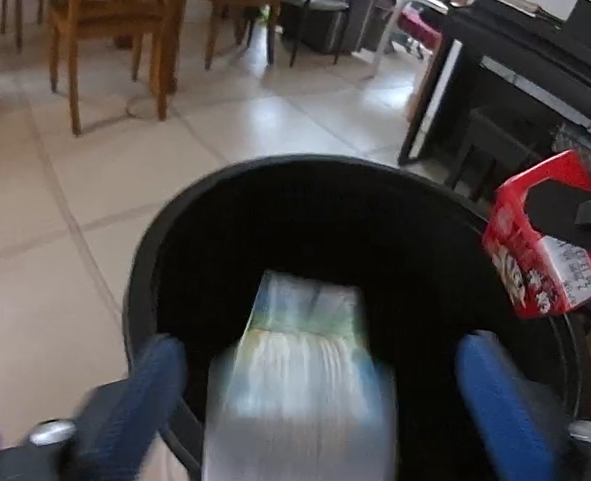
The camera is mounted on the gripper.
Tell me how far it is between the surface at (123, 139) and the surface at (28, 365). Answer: around 0.98 metres
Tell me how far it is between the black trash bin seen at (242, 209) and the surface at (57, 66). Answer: around 2.00 metres
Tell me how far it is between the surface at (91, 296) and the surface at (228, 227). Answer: around 0.90 metres
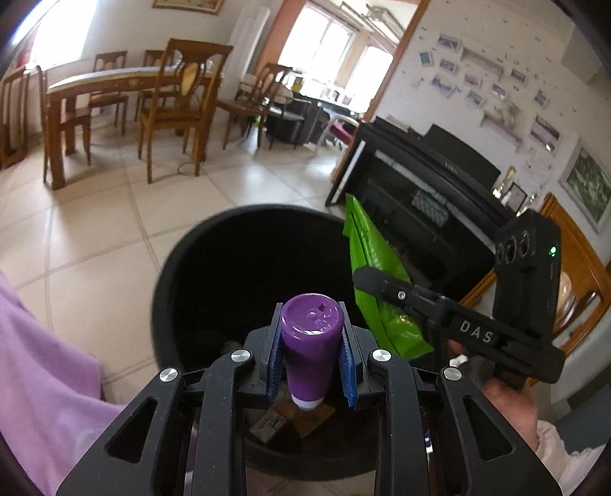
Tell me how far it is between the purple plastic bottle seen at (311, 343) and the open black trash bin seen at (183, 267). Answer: around 0.13 metres
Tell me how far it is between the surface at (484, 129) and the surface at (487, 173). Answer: around 0.44 metres
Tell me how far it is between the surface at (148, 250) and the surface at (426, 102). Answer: around 2.21 metres
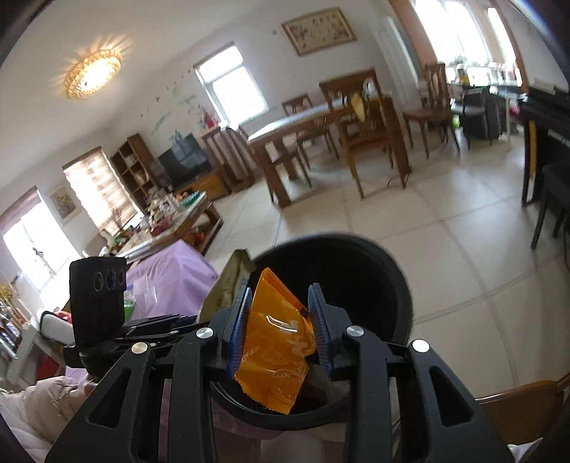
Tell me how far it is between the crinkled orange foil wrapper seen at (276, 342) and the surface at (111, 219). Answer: around 4.45 metres
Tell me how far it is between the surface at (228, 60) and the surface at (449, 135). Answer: around 3.35 metres
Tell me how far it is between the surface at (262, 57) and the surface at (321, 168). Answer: around 2.01 metres
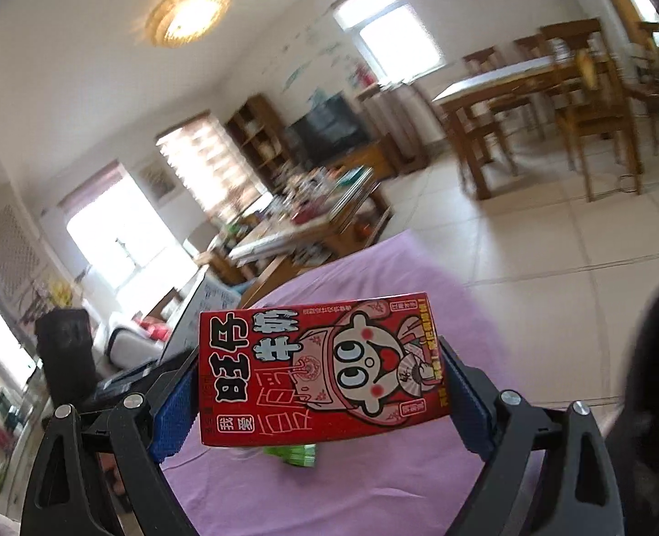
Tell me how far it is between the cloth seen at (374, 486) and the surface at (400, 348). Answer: around 0.16 metres
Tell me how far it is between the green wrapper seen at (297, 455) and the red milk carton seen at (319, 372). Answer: around 0.20 metres
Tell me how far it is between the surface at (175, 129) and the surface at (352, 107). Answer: around 2.54 metres
